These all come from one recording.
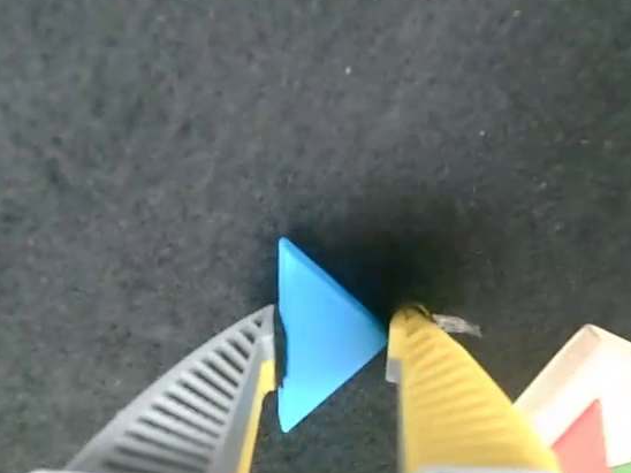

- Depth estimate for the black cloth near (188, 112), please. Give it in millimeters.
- 98mm
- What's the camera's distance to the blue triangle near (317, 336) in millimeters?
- 115mm
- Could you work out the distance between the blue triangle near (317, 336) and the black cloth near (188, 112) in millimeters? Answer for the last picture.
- 54mm
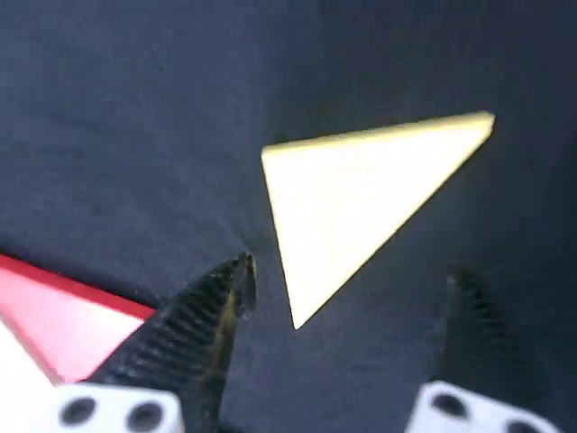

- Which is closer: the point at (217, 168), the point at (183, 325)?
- the point at (183, 325)
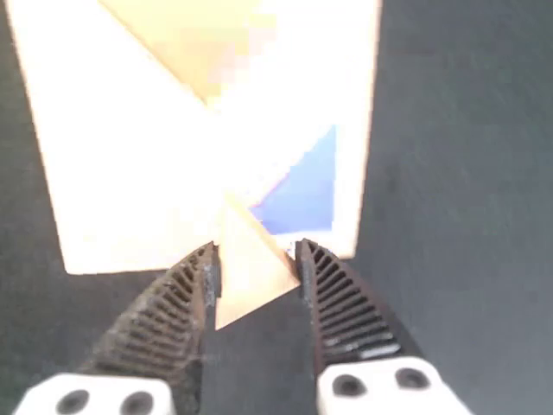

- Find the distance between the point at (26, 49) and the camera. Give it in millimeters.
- 132mm
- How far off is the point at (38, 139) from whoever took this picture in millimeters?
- 146mm
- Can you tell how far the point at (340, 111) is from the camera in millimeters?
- 167mm
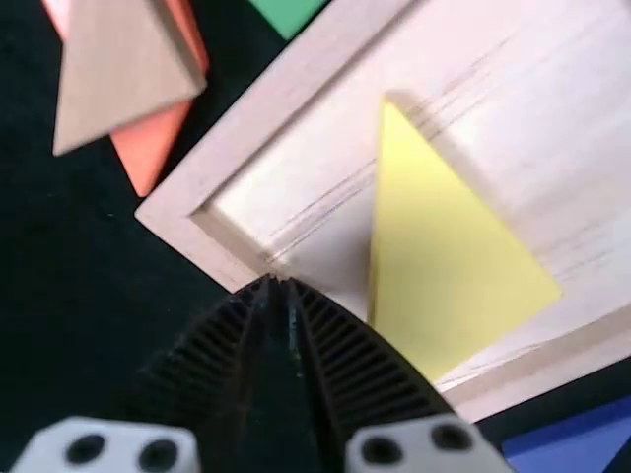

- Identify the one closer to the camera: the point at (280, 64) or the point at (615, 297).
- the point at (280, 64)
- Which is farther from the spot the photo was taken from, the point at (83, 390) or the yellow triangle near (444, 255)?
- the point at (83, 390)
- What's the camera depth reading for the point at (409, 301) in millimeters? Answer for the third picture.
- 219mm
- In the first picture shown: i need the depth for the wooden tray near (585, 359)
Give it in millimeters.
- 123mm
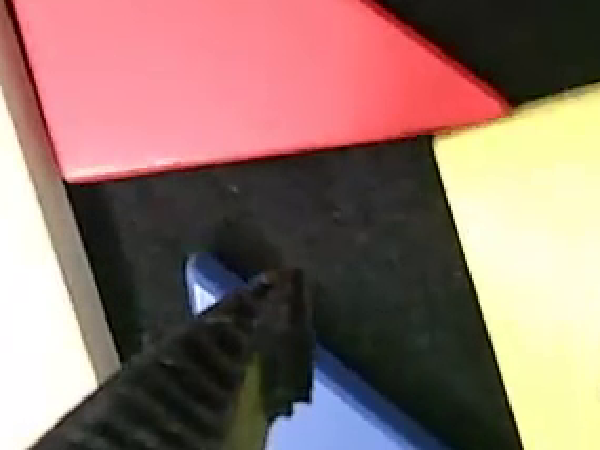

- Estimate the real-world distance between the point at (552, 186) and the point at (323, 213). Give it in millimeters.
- 37mm
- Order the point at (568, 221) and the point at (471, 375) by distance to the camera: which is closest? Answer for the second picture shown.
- the point at (471, 375)
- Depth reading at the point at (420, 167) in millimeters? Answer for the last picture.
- 148mm
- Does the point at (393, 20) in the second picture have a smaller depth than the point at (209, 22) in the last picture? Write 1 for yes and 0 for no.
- 1
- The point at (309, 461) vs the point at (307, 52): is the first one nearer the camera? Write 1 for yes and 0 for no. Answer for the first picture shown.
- 0
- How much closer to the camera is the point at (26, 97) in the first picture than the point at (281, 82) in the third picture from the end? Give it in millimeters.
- 62mm
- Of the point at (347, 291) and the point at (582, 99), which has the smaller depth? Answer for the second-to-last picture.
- the point at (582, 99)
